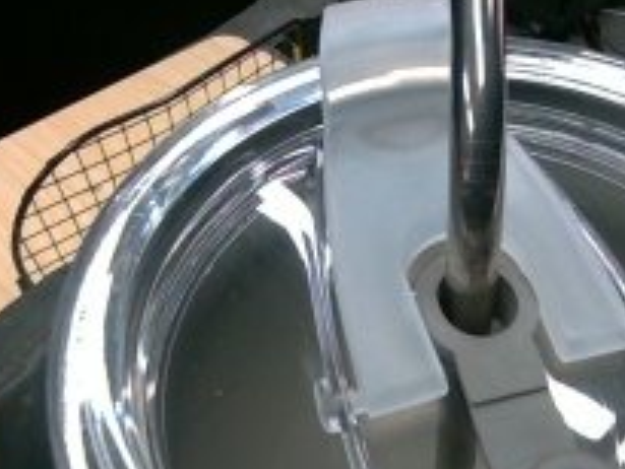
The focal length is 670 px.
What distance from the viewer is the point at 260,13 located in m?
1.79

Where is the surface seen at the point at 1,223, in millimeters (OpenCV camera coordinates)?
(-227, -8, 525)

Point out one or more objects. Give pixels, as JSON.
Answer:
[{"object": "clear lid", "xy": [507, 366]}, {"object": "metal straw", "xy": [467, 59]}]

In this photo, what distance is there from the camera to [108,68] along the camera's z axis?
4.796ft

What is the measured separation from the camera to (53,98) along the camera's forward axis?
55.33 inches

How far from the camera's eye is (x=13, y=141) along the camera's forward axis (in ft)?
1.93

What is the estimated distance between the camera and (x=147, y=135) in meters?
0.59

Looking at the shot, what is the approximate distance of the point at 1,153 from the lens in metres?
0.58

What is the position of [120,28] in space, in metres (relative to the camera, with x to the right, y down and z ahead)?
(-0.393, -0.429, 1.440)

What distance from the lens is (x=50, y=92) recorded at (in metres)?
1.39

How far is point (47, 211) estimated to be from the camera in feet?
1.74
